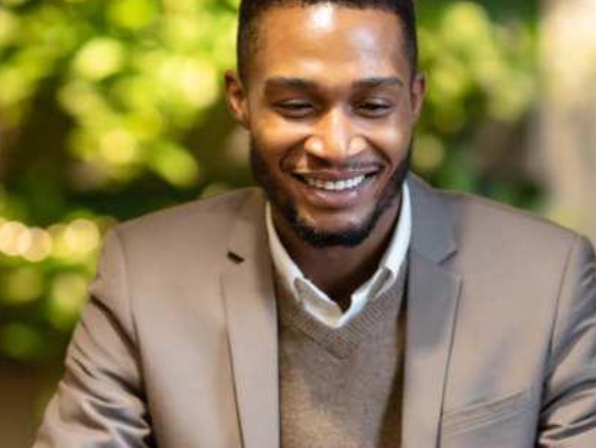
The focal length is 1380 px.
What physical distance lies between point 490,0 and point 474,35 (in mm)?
133

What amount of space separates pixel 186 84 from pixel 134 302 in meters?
1.81

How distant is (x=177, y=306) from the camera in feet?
6.02

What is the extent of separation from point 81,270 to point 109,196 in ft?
0.72

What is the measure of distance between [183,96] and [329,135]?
1847mm

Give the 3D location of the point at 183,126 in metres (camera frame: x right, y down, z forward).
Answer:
(-0.30, -0.25, 3.61)

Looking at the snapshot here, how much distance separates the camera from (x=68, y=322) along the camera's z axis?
3.60m

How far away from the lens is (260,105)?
1821 mm

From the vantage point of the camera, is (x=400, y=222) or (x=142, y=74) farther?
(x=142, y=74)

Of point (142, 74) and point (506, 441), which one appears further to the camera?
point (142, 74)

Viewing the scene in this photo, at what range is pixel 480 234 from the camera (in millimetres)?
1874

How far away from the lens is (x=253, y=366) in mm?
1784

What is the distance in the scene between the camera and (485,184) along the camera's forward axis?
3.61 m

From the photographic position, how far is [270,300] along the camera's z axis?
1832 millimetres

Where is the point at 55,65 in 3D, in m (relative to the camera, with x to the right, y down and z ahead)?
(-0.63, -0.41, 3.61)

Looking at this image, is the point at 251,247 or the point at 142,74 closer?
the point at 251,247

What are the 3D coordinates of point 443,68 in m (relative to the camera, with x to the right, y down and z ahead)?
(0.37, -0.40, 3.56)

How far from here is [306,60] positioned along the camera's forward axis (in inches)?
69.3

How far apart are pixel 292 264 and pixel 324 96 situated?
0.79 feet

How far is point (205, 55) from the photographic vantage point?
3.58 meters

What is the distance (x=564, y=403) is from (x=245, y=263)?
0.46 m
